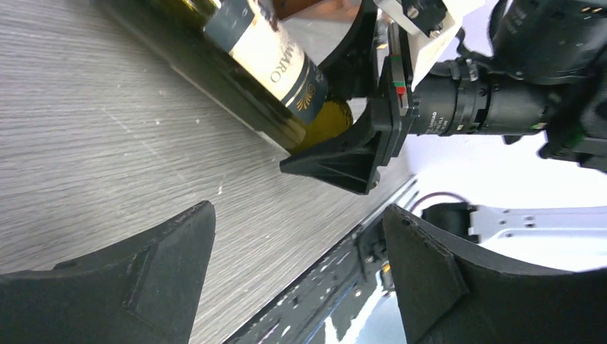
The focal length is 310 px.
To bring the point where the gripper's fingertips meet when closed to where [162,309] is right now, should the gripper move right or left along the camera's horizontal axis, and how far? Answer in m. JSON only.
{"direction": "left", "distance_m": 0.042}

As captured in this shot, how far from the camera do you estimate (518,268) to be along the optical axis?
7.0 centimetres

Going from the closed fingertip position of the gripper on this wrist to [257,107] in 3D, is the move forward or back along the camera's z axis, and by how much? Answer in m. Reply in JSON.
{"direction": "forward", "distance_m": 0.074}

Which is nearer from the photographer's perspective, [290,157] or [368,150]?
[368,150]

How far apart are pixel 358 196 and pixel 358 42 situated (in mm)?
278

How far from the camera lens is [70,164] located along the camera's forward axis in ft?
0.552

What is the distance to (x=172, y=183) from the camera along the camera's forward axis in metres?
0.219

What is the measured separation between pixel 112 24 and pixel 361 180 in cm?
20.5

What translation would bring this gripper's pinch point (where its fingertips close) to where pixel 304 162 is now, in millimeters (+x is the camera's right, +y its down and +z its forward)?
(4, -27, 107)

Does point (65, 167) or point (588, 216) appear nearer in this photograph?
point (65, 167)

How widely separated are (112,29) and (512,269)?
0.239 meters

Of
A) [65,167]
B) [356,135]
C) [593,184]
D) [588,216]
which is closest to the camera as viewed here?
[65,167]

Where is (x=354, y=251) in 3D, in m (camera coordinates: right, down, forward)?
(0.074, 0.111, 0.447)

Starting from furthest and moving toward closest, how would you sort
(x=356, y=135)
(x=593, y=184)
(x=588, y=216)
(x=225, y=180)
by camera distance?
1. (x=593, y=184)
2. (x=588, y=216)
3. (x=225, y=180)
4. (x=356, y=135)

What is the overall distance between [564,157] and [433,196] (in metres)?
0.573

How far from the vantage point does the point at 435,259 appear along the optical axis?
88 mm

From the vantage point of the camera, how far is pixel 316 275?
359mm

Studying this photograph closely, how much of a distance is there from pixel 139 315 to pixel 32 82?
14.8cm

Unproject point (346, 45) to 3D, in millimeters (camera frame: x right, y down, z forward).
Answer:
(35, -106, 254)

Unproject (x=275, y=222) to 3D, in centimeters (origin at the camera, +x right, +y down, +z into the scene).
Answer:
(-2.7, 4.9, 31.1)

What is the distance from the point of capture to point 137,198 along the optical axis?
0.646ft

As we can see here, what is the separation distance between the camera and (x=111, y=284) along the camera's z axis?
0.071 meters

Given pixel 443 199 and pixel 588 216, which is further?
pixel 443 199

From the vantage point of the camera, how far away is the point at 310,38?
411mm

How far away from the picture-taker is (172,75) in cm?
22.8

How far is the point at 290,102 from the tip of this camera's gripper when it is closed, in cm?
10.1

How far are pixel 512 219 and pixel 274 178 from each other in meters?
0.325
